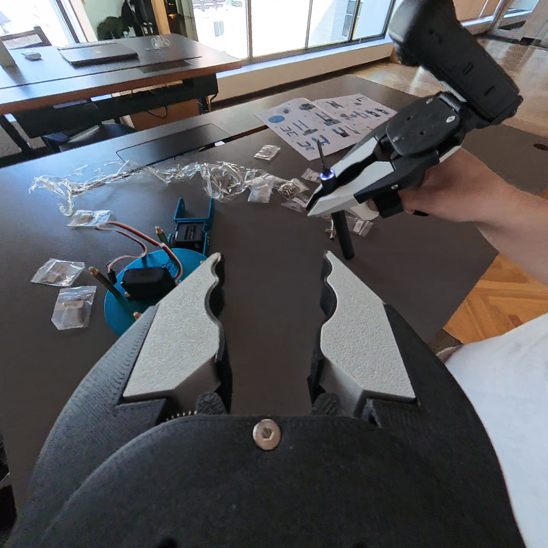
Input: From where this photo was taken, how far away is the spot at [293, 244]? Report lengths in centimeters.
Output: 37.6 cm.
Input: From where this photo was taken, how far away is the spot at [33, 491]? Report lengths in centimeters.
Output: 4.6 cm.
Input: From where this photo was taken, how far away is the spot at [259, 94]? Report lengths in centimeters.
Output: 357.0 cm.
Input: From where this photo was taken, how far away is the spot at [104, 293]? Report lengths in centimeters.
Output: 31.2 cm.
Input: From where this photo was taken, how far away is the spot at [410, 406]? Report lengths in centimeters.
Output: 5.9 cm.
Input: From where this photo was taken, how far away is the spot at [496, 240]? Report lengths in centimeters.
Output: 25.1 cm.
